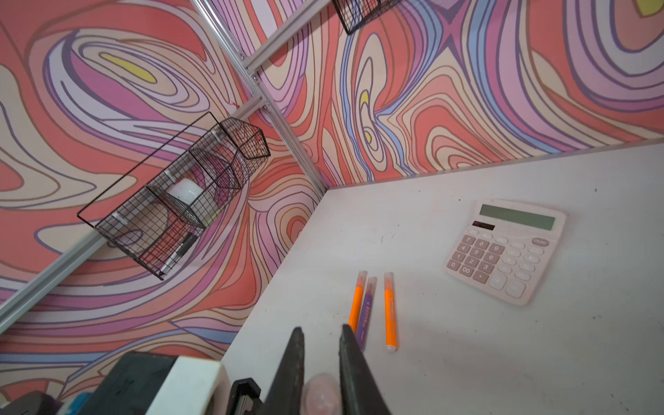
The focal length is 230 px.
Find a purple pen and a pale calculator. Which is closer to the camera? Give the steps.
Purple pen: at (363, 324), depth ~ 41.6 cm
Pale calculator: at (503, 249), depth ~ 36.0 cm
Compare the depths: 36.0 < 41.6
Closer to the camera: pale calculator
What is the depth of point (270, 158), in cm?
77.7
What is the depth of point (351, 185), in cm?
83.6
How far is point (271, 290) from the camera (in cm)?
64.7
